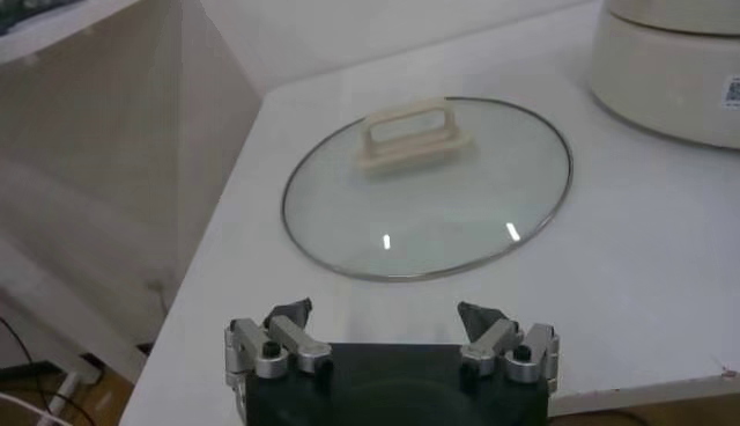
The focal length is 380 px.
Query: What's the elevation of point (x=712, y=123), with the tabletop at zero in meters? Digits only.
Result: 0.029
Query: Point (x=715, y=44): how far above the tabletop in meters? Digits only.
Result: 0.085
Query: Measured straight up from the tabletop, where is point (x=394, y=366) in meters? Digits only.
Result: 0.109
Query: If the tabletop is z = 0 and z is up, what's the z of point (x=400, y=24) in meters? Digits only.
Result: 0.040
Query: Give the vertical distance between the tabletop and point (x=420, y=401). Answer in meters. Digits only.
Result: 0.116
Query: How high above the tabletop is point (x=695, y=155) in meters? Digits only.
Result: 0.000
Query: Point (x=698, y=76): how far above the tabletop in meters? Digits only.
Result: 0.063
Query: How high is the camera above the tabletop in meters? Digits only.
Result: 0.227
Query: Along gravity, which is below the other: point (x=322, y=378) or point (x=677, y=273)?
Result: point (x=677, y=273)
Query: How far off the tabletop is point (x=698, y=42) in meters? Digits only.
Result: 0.086
